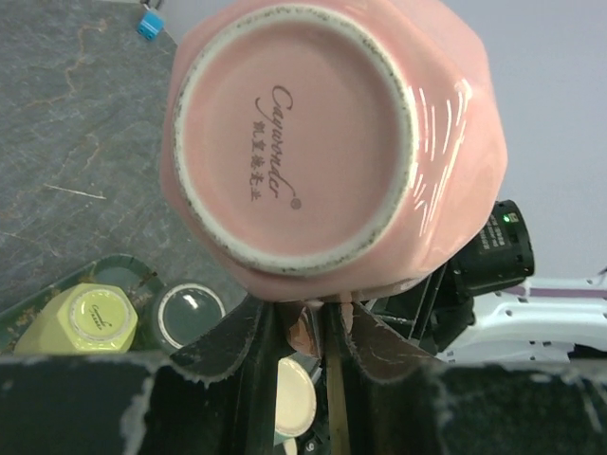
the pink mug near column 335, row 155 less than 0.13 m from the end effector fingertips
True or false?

True

